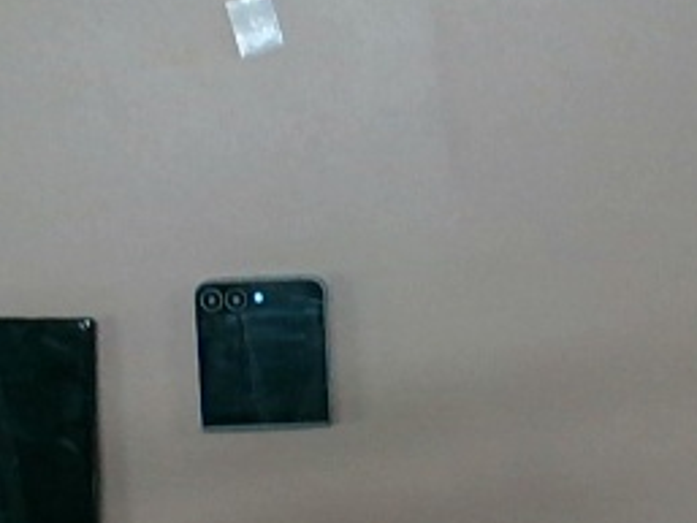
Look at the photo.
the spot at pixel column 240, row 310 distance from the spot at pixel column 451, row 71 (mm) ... 172
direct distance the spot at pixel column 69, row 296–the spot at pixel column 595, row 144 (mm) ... 299
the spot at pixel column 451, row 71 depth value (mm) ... 570
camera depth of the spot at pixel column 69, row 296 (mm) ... 580
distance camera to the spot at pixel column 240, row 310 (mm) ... 571
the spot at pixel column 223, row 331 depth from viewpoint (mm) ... 572
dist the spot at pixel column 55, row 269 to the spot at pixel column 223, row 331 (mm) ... 99
